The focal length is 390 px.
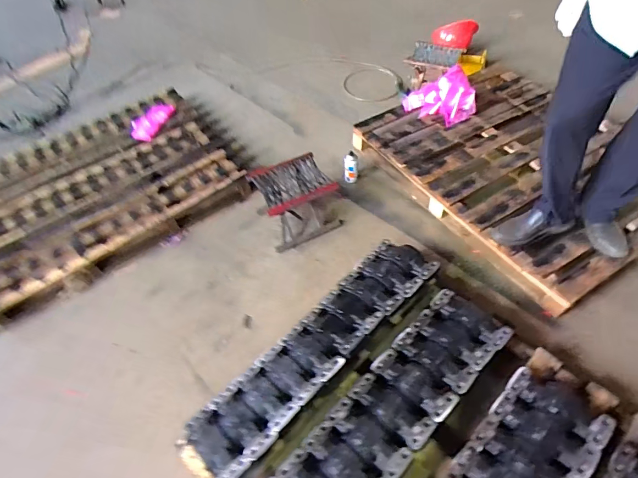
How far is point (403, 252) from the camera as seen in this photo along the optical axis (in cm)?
124.7

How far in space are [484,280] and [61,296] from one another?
5.452 ft

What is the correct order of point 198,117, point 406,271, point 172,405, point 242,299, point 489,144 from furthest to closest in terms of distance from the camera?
point 198,117 > point 489,144 > point 242,299 > point 172,405 > point 406,271

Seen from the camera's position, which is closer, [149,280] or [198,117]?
[149,280]

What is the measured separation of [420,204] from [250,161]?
0.828 m

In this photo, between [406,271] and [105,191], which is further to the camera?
[105,191]

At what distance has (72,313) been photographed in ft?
5.122

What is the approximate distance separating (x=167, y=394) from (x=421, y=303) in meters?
0.920

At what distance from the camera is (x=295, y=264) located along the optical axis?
1578 mm

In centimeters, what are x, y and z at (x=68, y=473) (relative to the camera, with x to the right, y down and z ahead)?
(-77.1, 72.5, 122.9)

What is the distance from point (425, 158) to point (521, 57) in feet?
2.963

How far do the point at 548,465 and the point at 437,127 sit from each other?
1.431 metres

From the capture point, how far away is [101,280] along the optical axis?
165.1 cm

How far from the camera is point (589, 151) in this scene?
1633 millimetres

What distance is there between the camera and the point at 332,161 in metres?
2.015

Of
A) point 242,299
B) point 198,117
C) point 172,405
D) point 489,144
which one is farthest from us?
point 198,117

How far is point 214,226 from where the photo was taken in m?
1.737

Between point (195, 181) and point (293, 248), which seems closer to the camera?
point (293, 248)

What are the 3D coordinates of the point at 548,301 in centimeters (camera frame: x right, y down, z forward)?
(75.0, 20.4, 128.2)

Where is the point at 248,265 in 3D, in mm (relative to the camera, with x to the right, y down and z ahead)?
(-290, 108, 1631)

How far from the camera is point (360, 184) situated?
1874mm

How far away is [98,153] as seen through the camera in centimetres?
203.6

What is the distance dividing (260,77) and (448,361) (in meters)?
2.124
